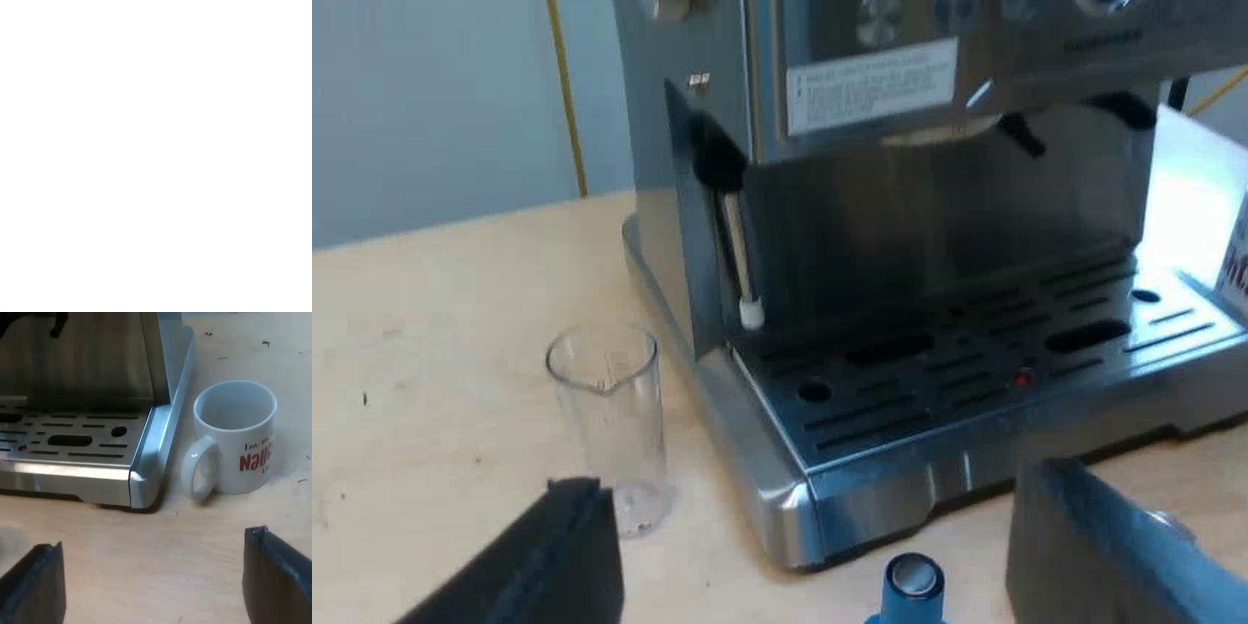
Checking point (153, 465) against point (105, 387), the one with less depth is point (153, 465).
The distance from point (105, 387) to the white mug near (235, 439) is 19.0 centimeters.
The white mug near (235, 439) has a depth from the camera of 38.5 centimeters.
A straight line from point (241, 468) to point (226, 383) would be 9.3 centimeters long.
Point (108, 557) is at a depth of 41.2 centimeters.
